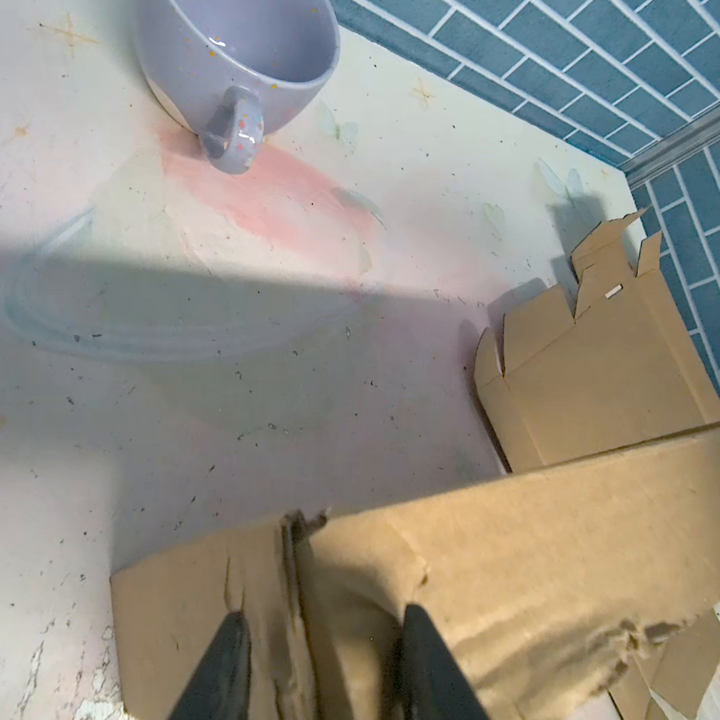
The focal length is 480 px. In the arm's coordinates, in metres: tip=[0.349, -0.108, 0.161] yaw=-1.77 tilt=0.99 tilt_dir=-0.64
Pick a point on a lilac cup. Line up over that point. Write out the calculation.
Lilac cup: at (235, 24)
Going straight down, the gripper lands at: (314, 629)
Error right in the picture ≈ 0.020 m (as if seen from straight overhead; perspective puts the point's pixel left of the landing spot)
Error up in the picture ≈ 0.327 m
Picture right, in the arm's axes = (cos(yaw), sin(yaw)) = (cos(-1.77), sin(-1.77)) = (-0.198, -0.980)
Picture up, in the arm's axes = (-sin(yaw), cos(yaw)) = (0.980, -0.198)
Move = error right × picture right + error up × picture up = 0.020 × (-0.198, -0.980) + 0.327 × (0.980, -0.198) = (0.317, -0.084) m
Goal = tip + move = (0.349, -0.108) + (0.317, -0.084) = (0.666, -0.192) m
Distance to move = √(0.317² + (-0.084)²) = 0.328 m
Already lined up (within 0.02 m)? 0.328 ≥ 0.02, so no
